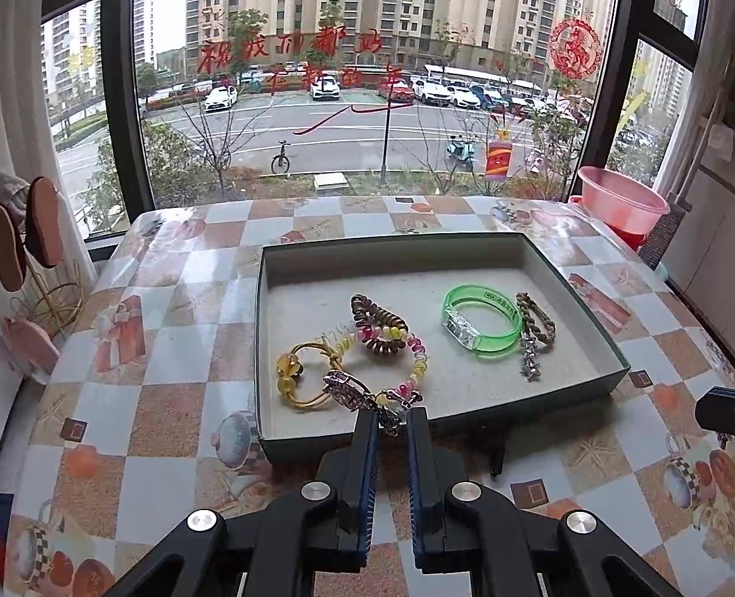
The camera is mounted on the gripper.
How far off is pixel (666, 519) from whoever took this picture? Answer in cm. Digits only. 17.1
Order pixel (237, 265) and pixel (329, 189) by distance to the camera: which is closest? pixel (237, 265)
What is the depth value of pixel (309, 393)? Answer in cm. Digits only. 26.3
